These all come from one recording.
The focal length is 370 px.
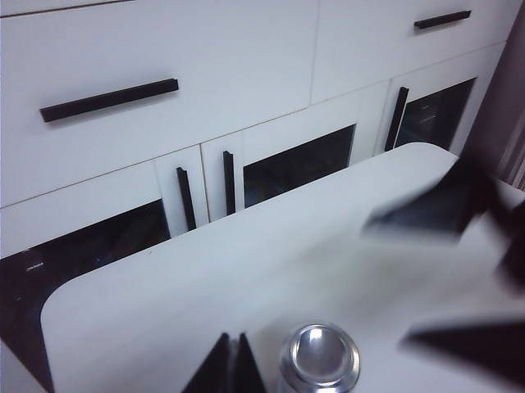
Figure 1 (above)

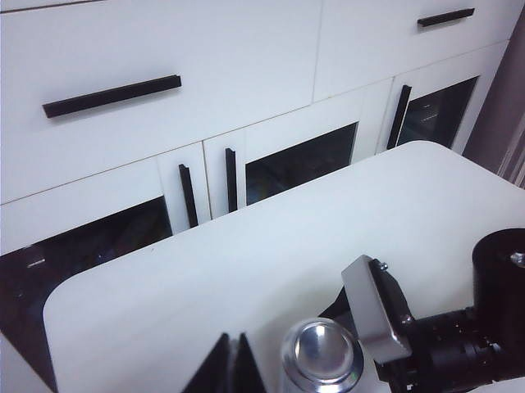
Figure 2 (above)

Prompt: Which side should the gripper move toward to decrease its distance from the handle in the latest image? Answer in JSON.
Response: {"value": "left"}

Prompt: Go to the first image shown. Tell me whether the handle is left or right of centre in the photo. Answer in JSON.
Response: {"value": "left"}

